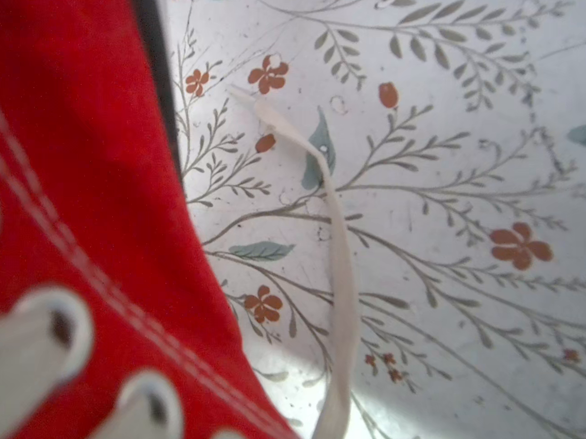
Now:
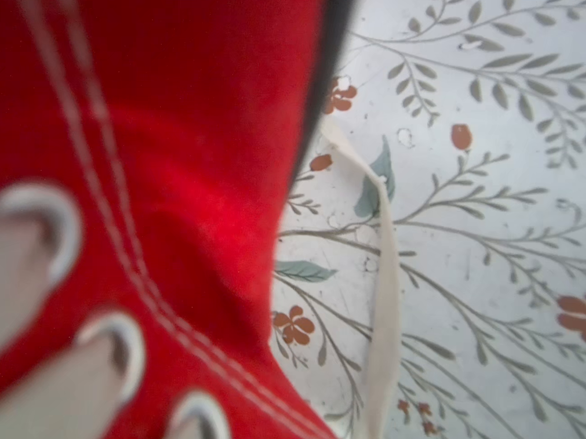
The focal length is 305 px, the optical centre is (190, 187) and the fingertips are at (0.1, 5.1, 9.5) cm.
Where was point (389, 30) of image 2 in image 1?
[310, 0]
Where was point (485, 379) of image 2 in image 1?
[437, 320]
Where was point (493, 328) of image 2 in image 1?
[438, 272]
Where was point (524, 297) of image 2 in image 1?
[462, 238]
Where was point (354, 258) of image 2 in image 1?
[308, 230]
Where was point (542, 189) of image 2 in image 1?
[465, 133]
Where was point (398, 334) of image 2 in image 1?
[355, 294]
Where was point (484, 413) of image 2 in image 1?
[439, 352]
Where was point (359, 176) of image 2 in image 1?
[301, 150]
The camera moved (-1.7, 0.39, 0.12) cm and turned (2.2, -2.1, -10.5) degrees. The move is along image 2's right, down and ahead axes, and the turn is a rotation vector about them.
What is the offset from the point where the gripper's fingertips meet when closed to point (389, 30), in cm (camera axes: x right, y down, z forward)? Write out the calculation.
Same point in image 1: (310, 0)
Lens distortion: small
Without the rotation = (310, 0) rotated by (-2.2, 2.1, 10.5) degrees = (351, 38)
Shift in x = 351 − 389 = -38 px
Pixels from centre = 351 − 190 = 161 px
Depth = (focal length × move right − pixels from centre × move ahead) / shift = (305 × (-1.7) − 161 × 0.12) / (-38) = (-518.5 − 19.32) / (-38) = -537.82 / (-38) = 14.2 cm
Right of the camera ≈ 9.3 cm
Down from the camera ≈ -6.8 cm
Offset = (right, down, depth) − fingertips = (9.3, -6.8, 14.2) − (0.1, 5.1, 9.5) = (9.2, -11.9, 4.7) cm
Is that point where the fingertips would close? no
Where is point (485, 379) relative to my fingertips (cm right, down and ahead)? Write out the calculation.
Same point in image 1: (437, 320)
Lens distortion: small
Without the rotation = (437, 320) rotated by (-2.2, 2.1, 10.5) degrees = (430, 385)
Shift in x = 430 − 485 = -55 px
Pixels from centre = 430 − 190 = 240 px
Depth = (focal length × move right − pixels from centre × move ahead) / shift = (305 × (-1.7) − 240 × 0.12) / (-55) = (-518.5 − 28.8) / (-55) = -547.3 / (-55) = 10.0 cm
Right of the camera ≈ 9.6 cm
Down from the camera ≈ 5.9 cm
Offset = (right, down, depth) − fingertips = (9.6, 5.9, 10.0) − (0.1, 5.1, 9.5) = (9.5, 0.8, 0.5) cm
Is that point where the fingertips would close? no
